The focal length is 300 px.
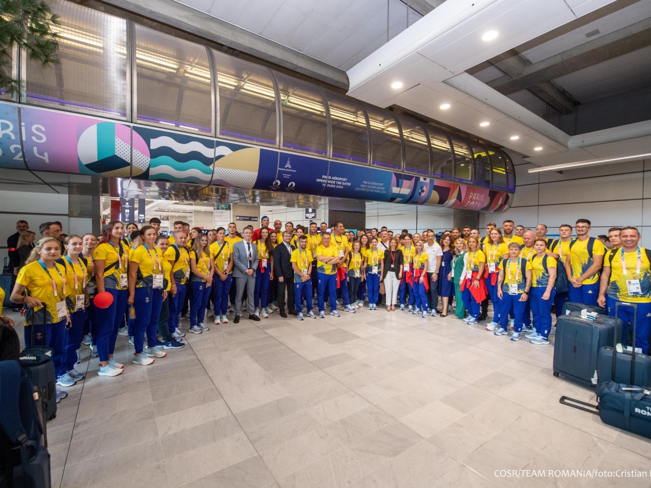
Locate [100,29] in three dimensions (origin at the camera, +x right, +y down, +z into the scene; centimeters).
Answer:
(-371, -352, 480)

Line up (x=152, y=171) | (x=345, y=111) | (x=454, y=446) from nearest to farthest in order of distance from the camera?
1. (x=454, y=446)
2. (x=152, y=171)
3. (x=345, y=111)

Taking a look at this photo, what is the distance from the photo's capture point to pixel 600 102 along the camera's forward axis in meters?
10.8

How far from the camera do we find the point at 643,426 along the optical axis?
2.72 meters

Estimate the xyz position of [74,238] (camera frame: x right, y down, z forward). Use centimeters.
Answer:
(-301, -6, 349)

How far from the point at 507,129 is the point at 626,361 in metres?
7.35

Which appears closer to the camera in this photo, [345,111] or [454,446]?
[454,446]

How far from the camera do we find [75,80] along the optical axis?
4.52 m

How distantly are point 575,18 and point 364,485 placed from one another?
20.3 ft

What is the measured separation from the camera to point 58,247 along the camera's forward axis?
3177mm

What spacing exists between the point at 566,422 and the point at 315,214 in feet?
35.3

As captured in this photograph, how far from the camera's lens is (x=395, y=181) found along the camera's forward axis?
8.09m

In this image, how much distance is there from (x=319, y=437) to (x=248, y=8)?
7320 millimetres

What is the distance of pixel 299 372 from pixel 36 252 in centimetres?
333

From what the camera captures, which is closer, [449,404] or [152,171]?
[449,404]

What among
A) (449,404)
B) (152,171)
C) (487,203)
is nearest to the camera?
(449,404)

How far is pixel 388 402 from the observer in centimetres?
322

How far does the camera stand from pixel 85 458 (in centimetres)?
234

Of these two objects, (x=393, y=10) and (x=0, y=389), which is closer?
(x=0, y=389)

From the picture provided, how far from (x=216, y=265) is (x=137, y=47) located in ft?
13.4

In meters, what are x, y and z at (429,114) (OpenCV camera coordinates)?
(2.72, -3.39, 7.81)

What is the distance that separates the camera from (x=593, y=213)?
11.1 metres

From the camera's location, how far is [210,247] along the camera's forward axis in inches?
234
